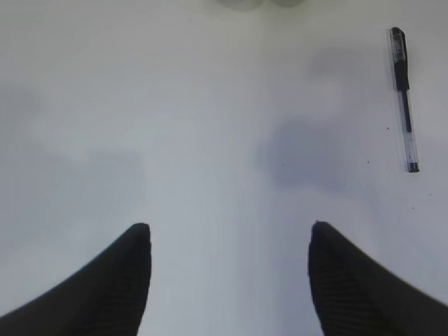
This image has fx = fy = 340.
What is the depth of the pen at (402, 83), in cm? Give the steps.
Real size ≈ 15.1 cm
Edges: (397, 27), (412, 172)
Size in the image = √((412 - 397)² + (172 - 27)²) = 146 px
Distance = focal length × real size / size in the image = 340 × 15.1 / 146 = 35.2 cm
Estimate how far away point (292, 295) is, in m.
0.312
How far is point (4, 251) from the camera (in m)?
0.315
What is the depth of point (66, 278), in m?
0.313
